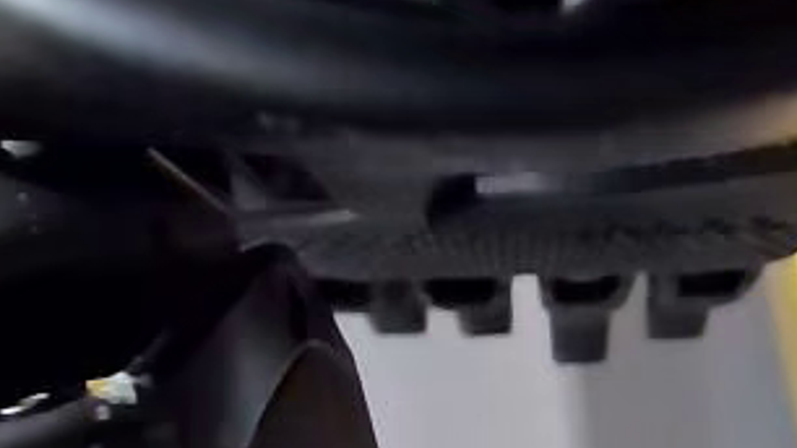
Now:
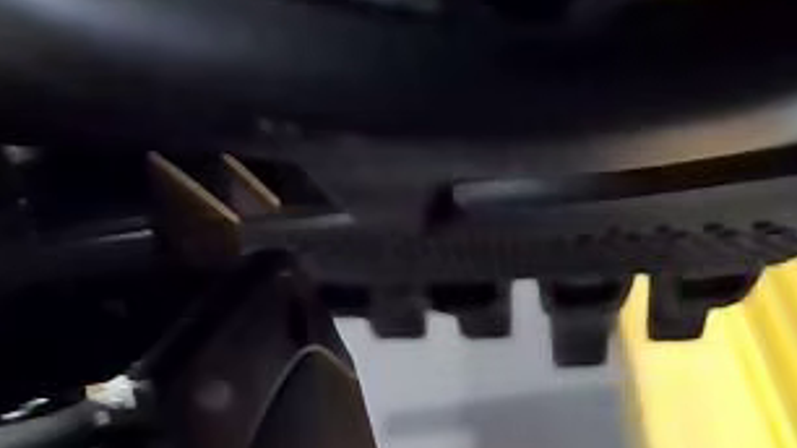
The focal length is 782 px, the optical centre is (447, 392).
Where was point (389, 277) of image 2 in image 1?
on the gripper
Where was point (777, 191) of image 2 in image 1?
on the gripper
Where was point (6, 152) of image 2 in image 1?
on the gripper
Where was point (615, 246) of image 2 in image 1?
on the gripper
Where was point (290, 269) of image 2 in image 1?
on the gripper
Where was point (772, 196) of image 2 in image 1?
on the gripper
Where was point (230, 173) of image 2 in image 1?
on the gripper
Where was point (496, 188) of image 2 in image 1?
on the gripper
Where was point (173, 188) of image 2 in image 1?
on the gripper
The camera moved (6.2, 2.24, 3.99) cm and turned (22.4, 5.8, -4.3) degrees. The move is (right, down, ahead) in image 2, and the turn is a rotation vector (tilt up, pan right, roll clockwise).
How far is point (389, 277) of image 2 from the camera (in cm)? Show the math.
In image 1: it moves with the camera, so can't triangulate
Depth by eye: about 8.6 cm
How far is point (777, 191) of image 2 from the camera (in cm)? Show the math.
In image 1: it moves with the camera, so can't triangulate
Depth by eye: about 6.7 cm
